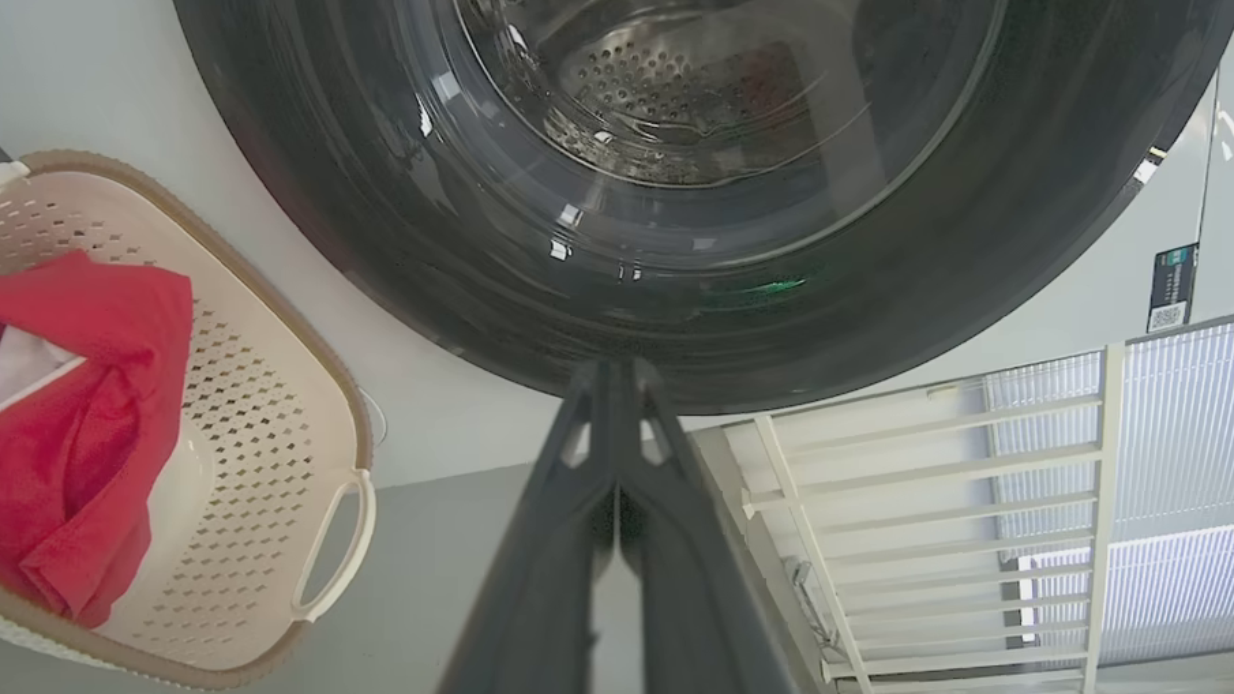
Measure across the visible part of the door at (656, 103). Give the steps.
Physical size ≈ 49.2 cm
Edge pixels: (216, 103), (1195, 103)
Size in the image = 1195 - 216 = 979 px
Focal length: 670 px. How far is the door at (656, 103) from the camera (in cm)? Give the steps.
Depth = focal length * physical size / size in the image = 670 * 49.2 / 979 = 33.7 cm
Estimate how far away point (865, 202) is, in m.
0.382
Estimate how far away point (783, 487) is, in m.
1.982
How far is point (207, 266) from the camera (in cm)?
44.5
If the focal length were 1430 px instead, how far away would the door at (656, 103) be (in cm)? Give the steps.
Depth = focal length * physical size / size in the image = 1430 * 49.2 / 979 = 71.9 cm
